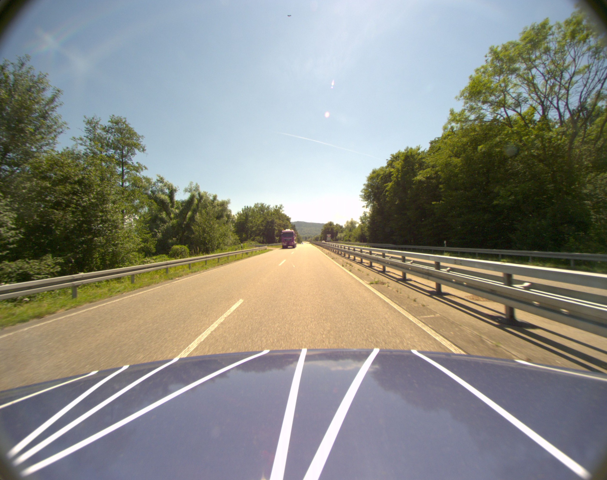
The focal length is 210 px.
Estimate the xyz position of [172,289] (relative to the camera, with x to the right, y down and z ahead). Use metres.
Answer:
(-4.93, 1.75, 7.93)

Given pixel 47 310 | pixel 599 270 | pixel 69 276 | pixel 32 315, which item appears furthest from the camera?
pixel 599 270

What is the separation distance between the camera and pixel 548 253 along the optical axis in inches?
558

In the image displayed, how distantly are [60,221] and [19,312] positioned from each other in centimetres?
438

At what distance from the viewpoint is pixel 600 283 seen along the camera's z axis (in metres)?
7.52

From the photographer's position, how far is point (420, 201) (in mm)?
26702

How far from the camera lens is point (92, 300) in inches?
241

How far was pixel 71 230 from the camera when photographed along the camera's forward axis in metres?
8.48

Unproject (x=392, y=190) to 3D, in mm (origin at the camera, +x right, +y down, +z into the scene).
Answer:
(12544, -7371, 30579)

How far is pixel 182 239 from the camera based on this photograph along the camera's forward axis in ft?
164

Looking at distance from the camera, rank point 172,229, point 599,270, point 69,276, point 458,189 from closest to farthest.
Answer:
1. point 69,276
2. point 599,270
3. point 458,189
4. point 172,229

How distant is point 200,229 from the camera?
2731 cm

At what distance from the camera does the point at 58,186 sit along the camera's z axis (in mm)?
9213

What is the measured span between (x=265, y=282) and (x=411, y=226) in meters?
29.9

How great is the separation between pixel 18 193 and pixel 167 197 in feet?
137

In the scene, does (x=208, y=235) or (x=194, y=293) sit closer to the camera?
(x=194, y=293)

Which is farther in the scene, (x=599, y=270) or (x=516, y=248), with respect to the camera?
(x=516, y=248)

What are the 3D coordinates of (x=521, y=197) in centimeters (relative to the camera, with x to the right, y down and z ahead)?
(1587, -325, 1563)

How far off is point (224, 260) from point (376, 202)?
3480cm

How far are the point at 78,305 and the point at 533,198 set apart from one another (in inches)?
1030

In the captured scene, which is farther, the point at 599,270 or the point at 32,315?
the point at 599,270

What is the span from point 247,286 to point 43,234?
8556 mm

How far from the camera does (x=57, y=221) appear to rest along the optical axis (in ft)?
27.8
